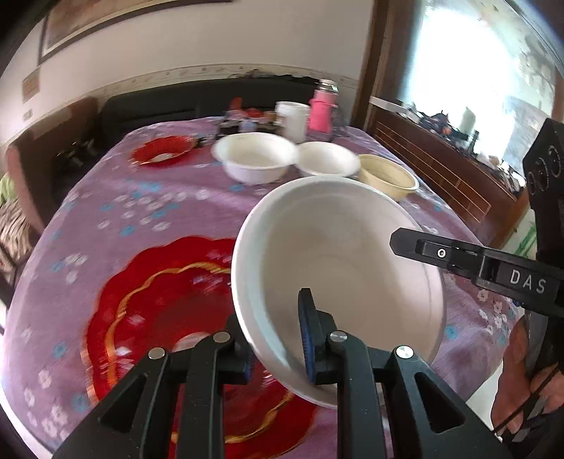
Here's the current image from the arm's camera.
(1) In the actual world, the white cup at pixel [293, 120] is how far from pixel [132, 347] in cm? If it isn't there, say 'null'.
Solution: 55.9cm
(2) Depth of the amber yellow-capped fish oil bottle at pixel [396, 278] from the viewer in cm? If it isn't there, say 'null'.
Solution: null
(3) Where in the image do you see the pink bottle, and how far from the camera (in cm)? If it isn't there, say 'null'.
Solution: [323, 113], 61.2cm
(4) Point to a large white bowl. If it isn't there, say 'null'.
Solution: [345, 268]
